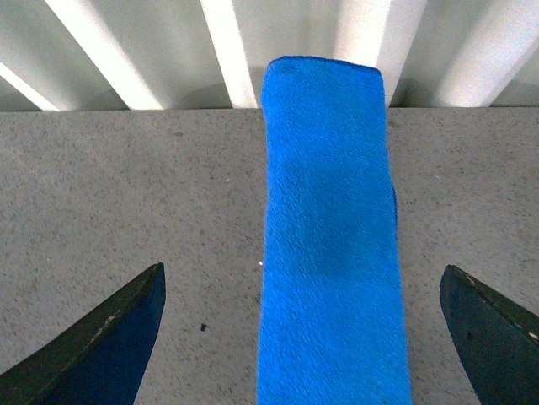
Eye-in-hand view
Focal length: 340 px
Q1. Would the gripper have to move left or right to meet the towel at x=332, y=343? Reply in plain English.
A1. To grasp the towel at x=332, y=343, the jaws have to slide right.

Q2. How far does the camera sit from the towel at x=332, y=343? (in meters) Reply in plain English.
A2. The depth of the towel at x=332, y=343 is 0.209 metres.

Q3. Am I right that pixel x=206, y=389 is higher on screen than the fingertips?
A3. No.

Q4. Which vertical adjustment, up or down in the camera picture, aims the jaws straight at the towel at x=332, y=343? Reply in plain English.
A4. In the camera picture, the vertical way to aim at the towel at x=332, y=343 is down.

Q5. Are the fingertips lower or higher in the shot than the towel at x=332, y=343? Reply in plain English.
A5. In the shot, the fingertips appear higher than the towel at x=332, y=343.

